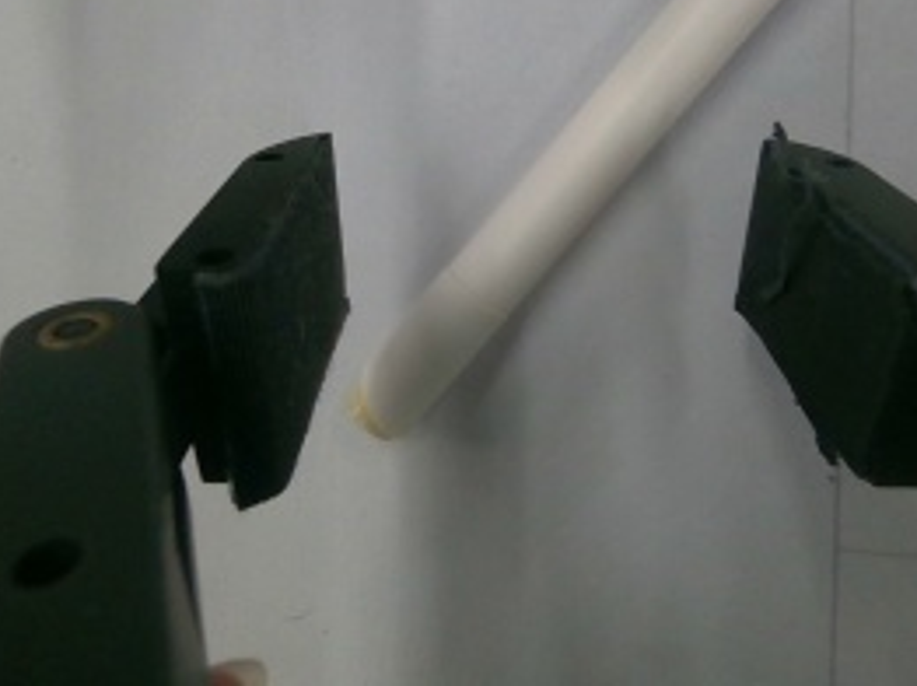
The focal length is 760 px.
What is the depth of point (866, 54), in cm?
11.7
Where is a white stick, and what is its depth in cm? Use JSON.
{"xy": [516, 257], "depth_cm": 11.6}
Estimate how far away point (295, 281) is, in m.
0.09
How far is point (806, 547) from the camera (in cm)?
11.9
